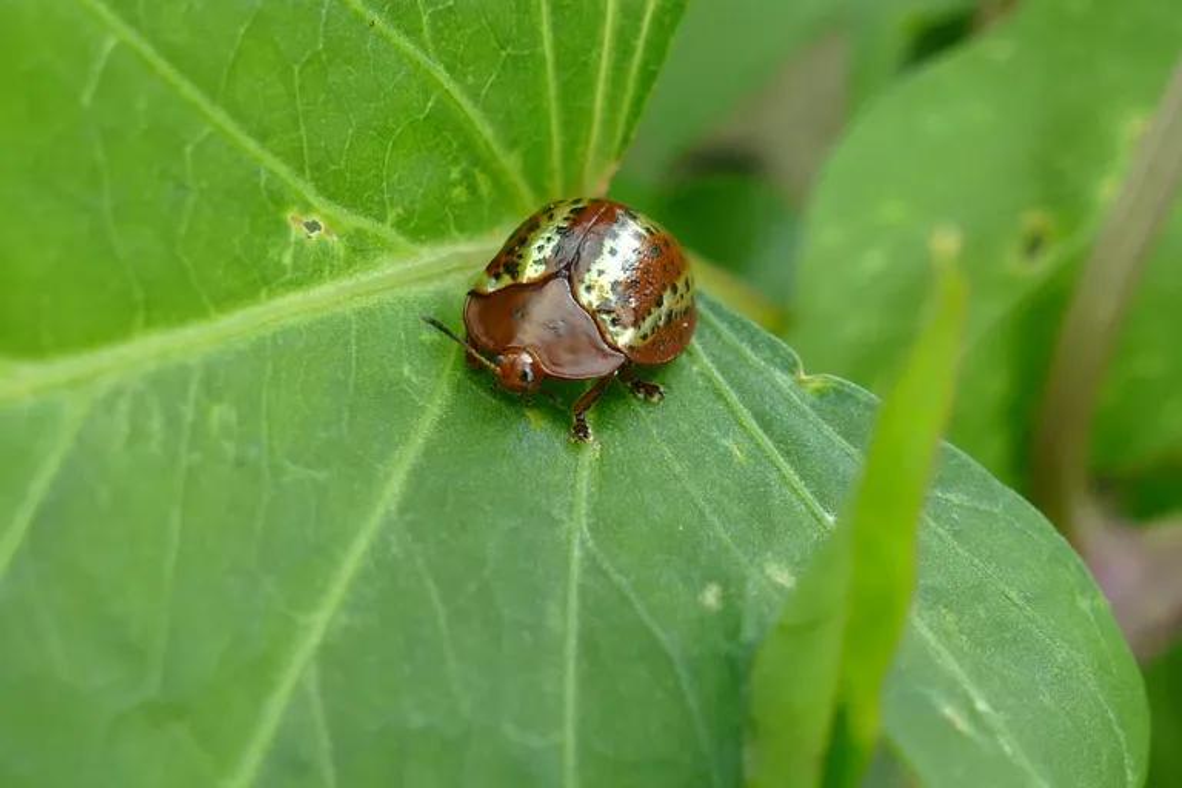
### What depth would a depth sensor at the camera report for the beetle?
The beetle has a depth from the camera of 8.5 centimetres.

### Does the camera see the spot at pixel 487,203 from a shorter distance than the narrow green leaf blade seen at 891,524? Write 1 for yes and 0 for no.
0

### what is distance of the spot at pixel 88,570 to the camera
The spot at pixel 88,570 lies at roughly 6.5 centimetres from the camera.

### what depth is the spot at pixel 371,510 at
In camera coordinates, the spot at pixel 371,510 has a depth of 7.1 centimetres.

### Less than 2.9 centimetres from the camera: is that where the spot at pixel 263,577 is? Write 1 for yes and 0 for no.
0

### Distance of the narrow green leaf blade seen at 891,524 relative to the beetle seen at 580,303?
Measured point to point, the beetle seen at 580,303 and the narrow green leaf blade seen at 891,524 are 2.7 centimetres apart.

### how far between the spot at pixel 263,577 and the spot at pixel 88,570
A straight line from the spot at pixel 263,577 to the spot at pixel 88,570 would be 0.6 centimetres long.

